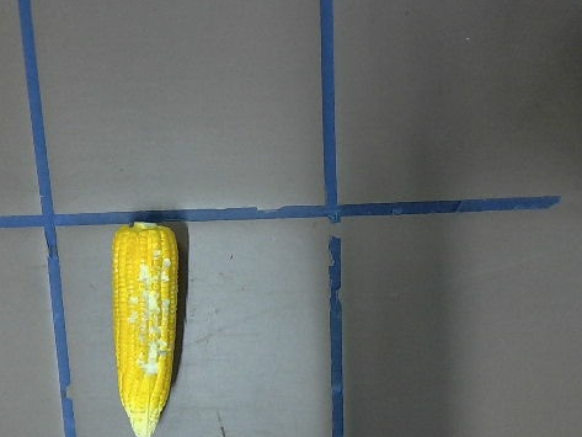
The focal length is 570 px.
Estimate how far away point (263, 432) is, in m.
0.51
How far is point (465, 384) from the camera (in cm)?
49.6
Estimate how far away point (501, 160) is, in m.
0.46
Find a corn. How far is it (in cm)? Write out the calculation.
Position in the image: (145, 246)
Endpoints: (115, 331), (175, 331)
Size in pixels = 175 - 115 = 60 px
Actual size ≈ 4.7 cm
Depth = focal length · actual size / size in pixels = 570 · 4.7 / 60 = 44.6 cm
